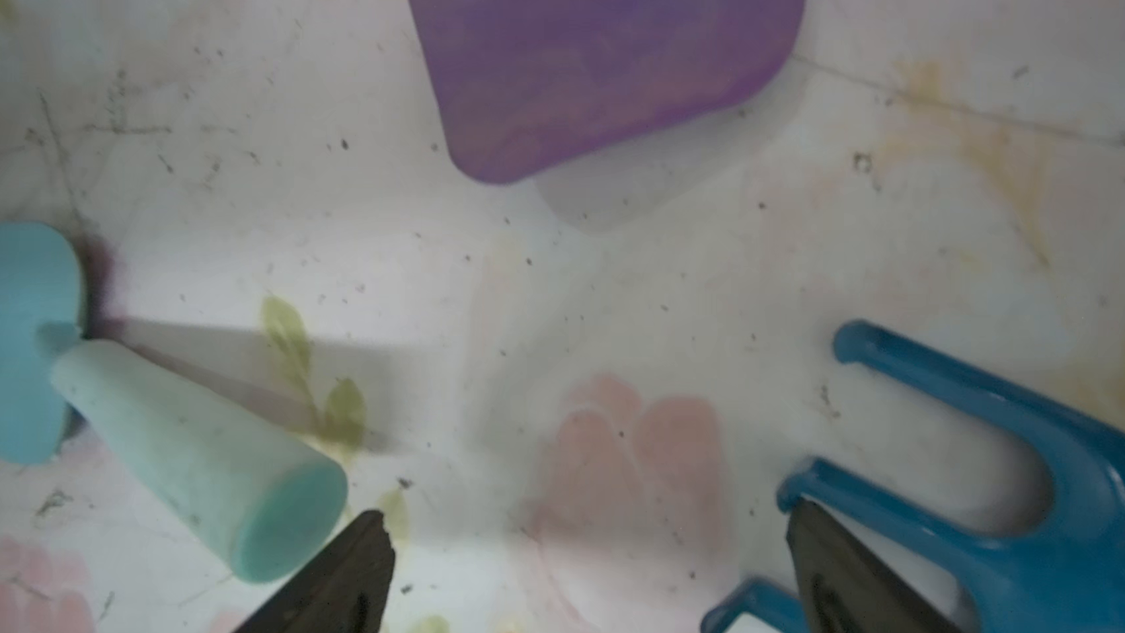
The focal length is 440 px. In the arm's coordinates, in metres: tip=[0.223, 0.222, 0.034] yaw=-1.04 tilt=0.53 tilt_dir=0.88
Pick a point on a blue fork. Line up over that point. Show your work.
Blue fork: pixel (1055, 510)
Spot straight below the gripper: (603, 490)
Offset right in the image ≈ 0.098 m
Offset up in the image ≈ 0.005 m, ignoring height (the point only appears below the landing spot because of the viewpoint)
Image right, in the arm's axes = (cos(yaw), sin(yaw)) = (cos(-1.04), sin(-1.04)) = (0.506, -0.862)
Image up, in the arm's axes = (-sin(yaw), cos(yaw)) = (0.862, 0.506)
Move = offset right × image right + offset up × image up = 0.098 × (0.506, -0.862) + 0.005 × (0.862, 0.506) = (0.054, -0.082) m
Target = tip + move = (0.223, 0.222) + (0.054, -0.082) = (0.277, 0.140) m
Length of the move = √(0.054² + (-0.082)²) = 0.098 m
Lined up before moving (within 0.02 m)? 0.098 ≥ 0.02, so no
